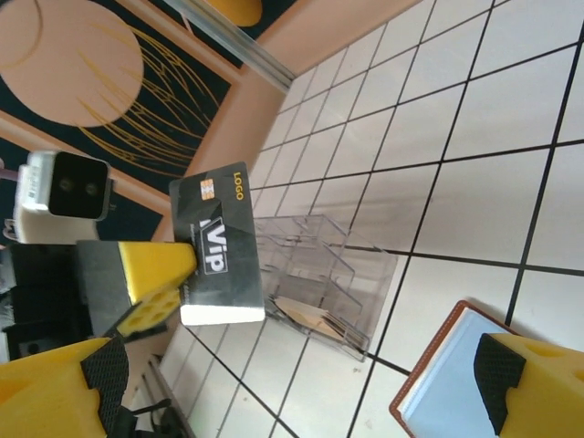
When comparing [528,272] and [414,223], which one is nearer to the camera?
[528,272]

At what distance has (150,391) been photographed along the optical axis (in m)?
0.683

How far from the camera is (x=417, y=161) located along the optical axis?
387 mm

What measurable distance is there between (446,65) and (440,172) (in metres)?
0.154

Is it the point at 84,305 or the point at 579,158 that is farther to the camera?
the point at 579,158

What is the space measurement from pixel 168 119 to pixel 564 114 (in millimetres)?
711

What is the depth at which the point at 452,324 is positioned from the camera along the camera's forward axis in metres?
0.273

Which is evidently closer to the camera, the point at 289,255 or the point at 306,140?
the point at 289,255

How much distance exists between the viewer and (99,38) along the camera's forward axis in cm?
71.4

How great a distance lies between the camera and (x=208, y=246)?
199mm

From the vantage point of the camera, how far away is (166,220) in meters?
0.780

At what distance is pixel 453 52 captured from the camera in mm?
419

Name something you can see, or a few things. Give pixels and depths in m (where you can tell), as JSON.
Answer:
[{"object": "black card", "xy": [223, 244], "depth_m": 0.195}, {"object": "clear rectangular plastic box", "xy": [328, 273]}]

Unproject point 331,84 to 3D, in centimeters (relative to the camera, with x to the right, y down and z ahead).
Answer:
(7.3, -25.4, 66.0)

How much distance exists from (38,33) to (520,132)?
2.653 feet

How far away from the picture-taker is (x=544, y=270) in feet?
0.786

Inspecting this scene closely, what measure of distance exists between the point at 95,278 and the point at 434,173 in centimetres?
30.8

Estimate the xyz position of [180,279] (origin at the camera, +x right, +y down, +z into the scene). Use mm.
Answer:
(-62, 31, 199)
